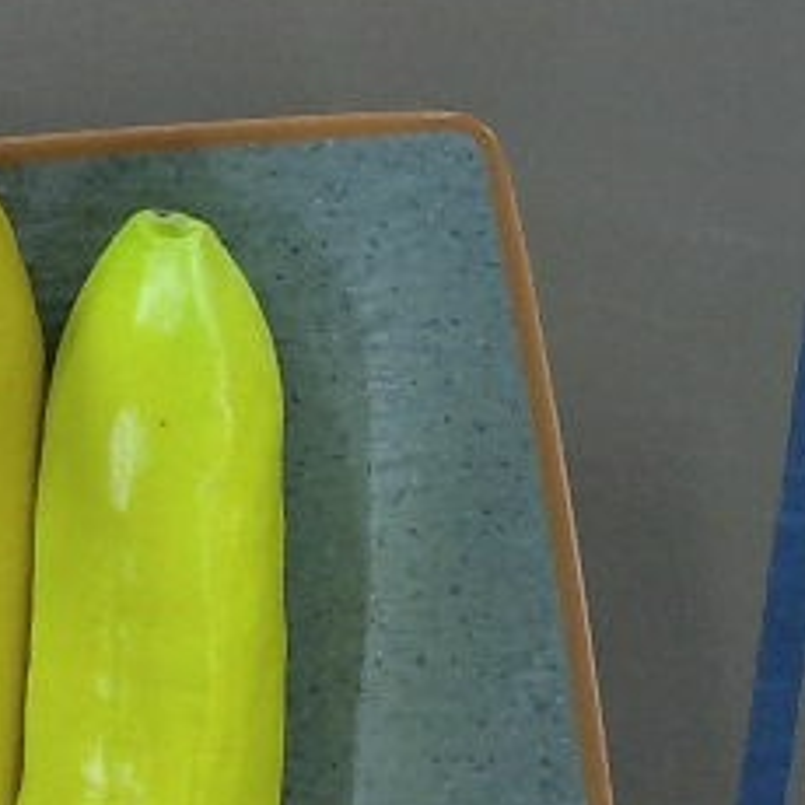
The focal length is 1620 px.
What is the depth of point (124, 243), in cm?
25.8
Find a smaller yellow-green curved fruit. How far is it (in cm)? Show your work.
Pixel: (155, 666)
Edges: (33, 608), (281, 632)
Size in the image = √((281 − 33)² + (632 − 608)²) = 249 px
Physical size ≈ 3.7 cm
Depth = focal length × physical size ÷ size in the image = 1620 × 3.7 ÷ 249 = 24.1 cm
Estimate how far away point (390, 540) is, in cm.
27.7
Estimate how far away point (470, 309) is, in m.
0.277
